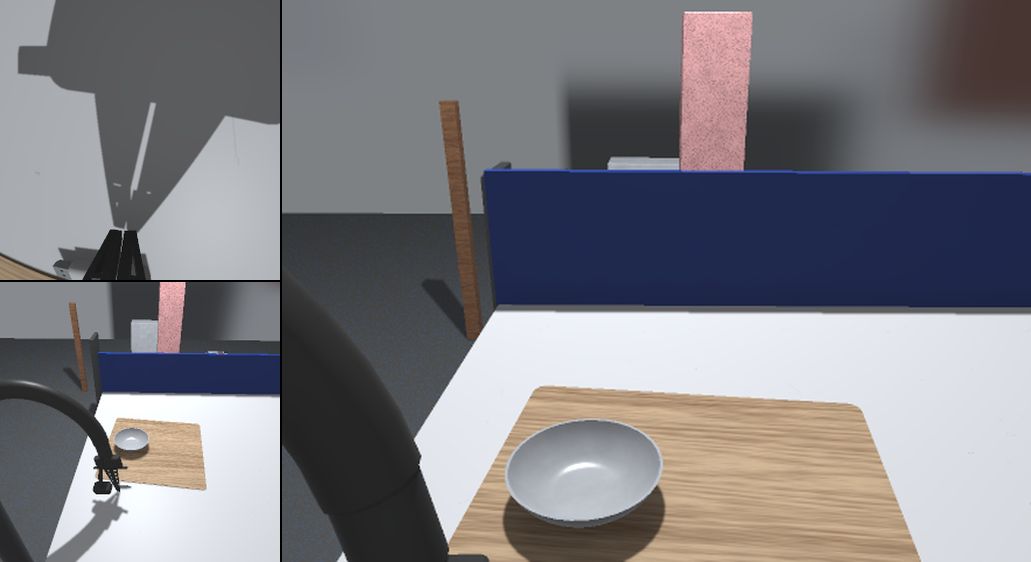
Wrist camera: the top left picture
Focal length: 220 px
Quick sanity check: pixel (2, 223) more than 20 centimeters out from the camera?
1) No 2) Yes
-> 1
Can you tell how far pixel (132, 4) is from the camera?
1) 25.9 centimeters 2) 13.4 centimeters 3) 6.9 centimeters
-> 3
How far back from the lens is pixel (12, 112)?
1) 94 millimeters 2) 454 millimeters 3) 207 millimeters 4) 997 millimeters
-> 1
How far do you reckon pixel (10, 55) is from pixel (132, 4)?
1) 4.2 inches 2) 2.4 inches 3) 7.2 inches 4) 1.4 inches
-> 2
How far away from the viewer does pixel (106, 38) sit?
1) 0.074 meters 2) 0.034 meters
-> 1
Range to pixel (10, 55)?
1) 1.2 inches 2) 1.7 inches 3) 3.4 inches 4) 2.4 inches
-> 3
